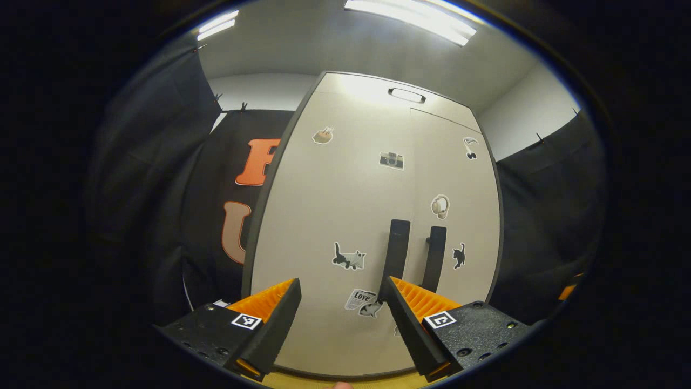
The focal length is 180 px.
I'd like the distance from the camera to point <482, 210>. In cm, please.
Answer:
About 31.1cm from the camera.
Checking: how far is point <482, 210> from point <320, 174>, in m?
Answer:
Around 0.377m, point to point.
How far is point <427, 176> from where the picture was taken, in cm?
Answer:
32.9cm, roughly.
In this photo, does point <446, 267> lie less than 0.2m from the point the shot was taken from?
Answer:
No.
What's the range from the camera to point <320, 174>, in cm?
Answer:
31.2cm, roughly.
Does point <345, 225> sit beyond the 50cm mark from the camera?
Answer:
No.
